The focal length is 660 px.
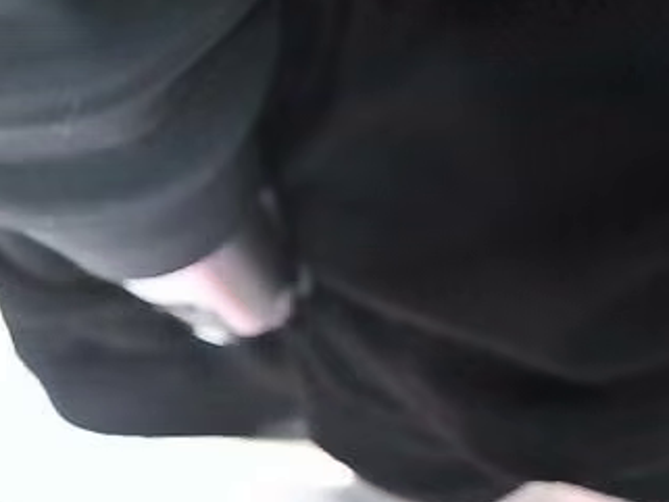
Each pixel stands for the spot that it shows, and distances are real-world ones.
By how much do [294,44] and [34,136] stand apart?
0.127 ft

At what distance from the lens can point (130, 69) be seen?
7.6 cm

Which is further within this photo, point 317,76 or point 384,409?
point 384,409

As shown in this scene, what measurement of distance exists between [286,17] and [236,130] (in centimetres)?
1.8

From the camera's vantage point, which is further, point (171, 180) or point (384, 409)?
point (384, 409)

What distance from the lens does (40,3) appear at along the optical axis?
6.7 cm

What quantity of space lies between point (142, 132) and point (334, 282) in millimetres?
55

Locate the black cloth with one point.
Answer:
(524, 165)

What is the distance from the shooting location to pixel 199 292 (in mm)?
111

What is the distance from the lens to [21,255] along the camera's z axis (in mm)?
141

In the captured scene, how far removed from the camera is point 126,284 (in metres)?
0.112

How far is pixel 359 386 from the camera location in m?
0.146

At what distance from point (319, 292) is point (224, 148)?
5.0 cm

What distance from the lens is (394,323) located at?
13.7 centimetres

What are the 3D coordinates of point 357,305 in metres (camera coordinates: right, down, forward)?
(0.005, 0.011, 0.135)

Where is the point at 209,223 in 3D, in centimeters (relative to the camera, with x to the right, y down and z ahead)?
(-1.9, -0.4, 10.2)

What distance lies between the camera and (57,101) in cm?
7.8
